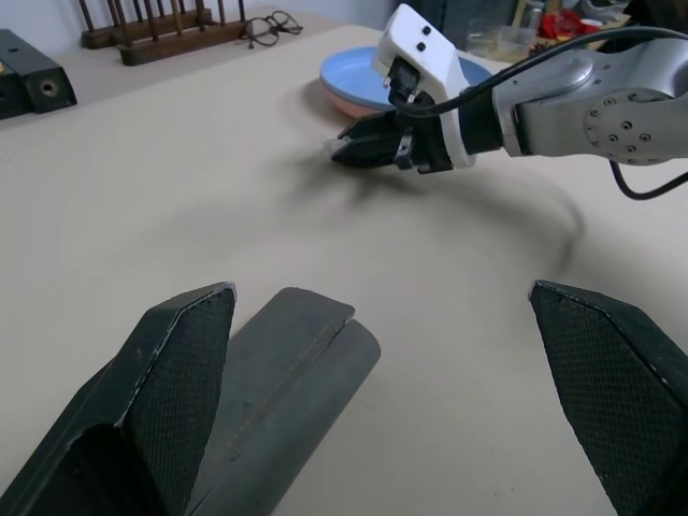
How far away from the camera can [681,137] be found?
22.8cm

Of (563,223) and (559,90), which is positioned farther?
(563,223)

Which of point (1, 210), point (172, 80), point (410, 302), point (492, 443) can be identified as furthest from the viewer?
point (172, 80)

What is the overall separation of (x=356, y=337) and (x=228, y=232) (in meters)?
0.143

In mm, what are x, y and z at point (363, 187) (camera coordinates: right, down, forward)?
(16, -60, 346)

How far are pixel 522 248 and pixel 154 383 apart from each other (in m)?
0.281

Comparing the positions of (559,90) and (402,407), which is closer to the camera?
(402,407)

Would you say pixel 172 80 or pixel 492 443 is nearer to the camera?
pixel 492 443

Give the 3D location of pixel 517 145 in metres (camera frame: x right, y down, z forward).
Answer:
(0.119, -0.079, 0.289)

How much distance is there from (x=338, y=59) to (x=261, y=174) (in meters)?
0.230

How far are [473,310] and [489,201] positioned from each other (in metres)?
0.124

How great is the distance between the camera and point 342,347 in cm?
19.1

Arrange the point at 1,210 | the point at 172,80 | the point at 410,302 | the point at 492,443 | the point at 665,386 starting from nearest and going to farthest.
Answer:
the point at 665,386
the point at 492,443
the point at 410,302
the point at 1,210
the point at 172,80

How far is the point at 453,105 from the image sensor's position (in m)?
0.263

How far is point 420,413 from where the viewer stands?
20.1cm

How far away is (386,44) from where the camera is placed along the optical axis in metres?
0.263

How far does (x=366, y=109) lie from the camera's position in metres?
0.407

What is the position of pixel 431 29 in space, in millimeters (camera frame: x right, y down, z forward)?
(59, -155, 282)

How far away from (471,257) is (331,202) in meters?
0.113

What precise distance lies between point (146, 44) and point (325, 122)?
304mm

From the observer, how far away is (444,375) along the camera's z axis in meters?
0.217

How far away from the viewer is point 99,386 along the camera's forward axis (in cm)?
6.0

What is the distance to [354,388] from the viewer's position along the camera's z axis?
19.6 centimetres
